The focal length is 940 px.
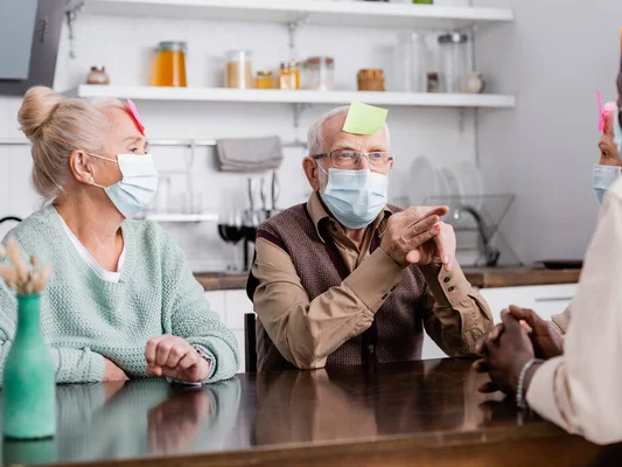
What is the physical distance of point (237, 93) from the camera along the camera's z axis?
391 cm

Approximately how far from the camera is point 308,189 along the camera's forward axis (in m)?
4.27

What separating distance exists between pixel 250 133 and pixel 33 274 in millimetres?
3019

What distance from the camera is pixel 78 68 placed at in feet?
13.1

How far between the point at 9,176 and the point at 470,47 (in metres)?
2.28

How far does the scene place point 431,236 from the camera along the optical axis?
202 cm

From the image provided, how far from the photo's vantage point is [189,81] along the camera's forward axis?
4.13m

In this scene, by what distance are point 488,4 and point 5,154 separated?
2.39 metres

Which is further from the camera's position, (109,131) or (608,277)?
(109,131)

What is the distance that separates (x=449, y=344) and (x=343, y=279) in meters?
0.29

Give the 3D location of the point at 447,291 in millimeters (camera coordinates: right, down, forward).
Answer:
(312, 132, 2139)

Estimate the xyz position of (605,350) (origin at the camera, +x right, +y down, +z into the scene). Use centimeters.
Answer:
(36, 14, 115)

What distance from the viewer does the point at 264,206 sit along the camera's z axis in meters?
4.07

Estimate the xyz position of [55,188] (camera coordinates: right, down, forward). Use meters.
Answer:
(-0.58, -0.10, 2.11)

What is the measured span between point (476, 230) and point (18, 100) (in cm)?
213

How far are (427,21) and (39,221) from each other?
111 inches

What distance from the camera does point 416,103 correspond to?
4.20 metres

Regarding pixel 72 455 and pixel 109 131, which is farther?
pixel 109 131

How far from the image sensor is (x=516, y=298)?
363 cm

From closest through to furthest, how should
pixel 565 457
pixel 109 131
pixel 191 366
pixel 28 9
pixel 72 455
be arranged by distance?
pixel 72 455 → pixel 565 457 → pixel 191 366 → pixel 109 131 → pixel 28 9

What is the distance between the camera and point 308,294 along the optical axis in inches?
86.8

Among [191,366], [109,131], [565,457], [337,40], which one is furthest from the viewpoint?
[337,40]

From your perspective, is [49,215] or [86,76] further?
[86,76]
